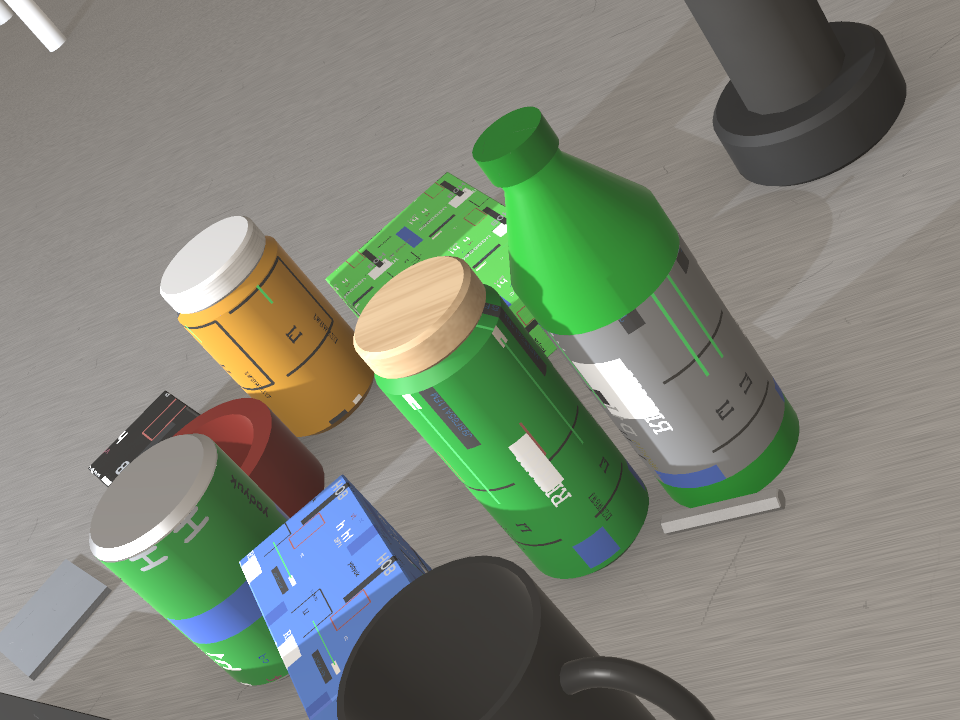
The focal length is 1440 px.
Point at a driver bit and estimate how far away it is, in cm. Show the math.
Location: (723, 511)
Endpoints: (661, 526), (784, 497)
Span in pixels = √((784 − 661)² + (526 − 497)²) = 126 px
True span ≈ 5.5 cm
Depth = focal length × true span / span in pixels = 1440 × 5.5 / 126 = 62.9 cm
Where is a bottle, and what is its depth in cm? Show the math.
Location: (636, 317)
Endpoints: (560, 351), (696, 260)
Span in pixels = √((696 − 560)² + (351 − 260)²) = 164 px
True span ≈ 6.4 cm
Depth = focal length × true span / span in pixels = 1440 × 6.4 / 164 = 56.2 cm
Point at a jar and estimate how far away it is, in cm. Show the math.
Location: (501, 417)
Endpoints: (390, 281), (619, 556)
Span in pixels = √((619 − 390)² + (556 − 281)²) = 358 px
True span ≈ 15.2 cm
Depth = focal length × true span / span in pixels = 1440 × 15.2 / 358 = 61.1 cm
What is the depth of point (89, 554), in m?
0.884
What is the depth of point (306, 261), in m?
1.002
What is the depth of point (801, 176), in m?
0.726
